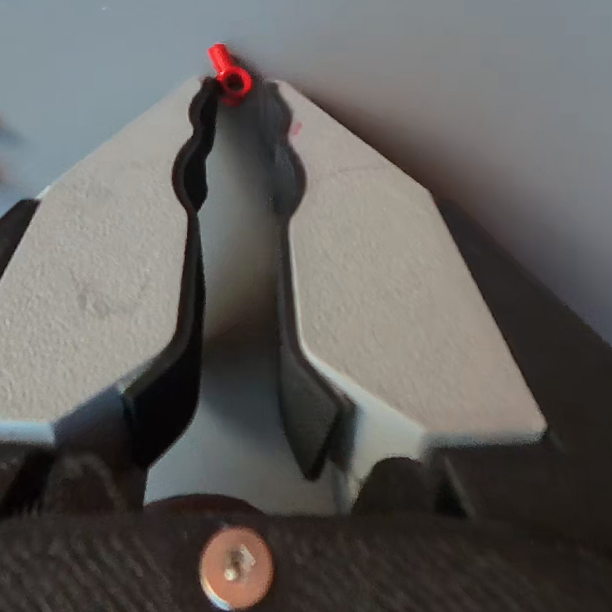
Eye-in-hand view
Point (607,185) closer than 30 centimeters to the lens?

yep

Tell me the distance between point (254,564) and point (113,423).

2.2 centimeters

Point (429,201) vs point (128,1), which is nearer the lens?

point (429,201)

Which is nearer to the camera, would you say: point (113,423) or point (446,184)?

point (113,423)

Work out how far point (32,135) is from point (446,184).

10.5 centimeters

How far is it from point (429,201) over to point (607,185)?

9.8 centimeters

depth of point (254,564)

5.9 centimeters

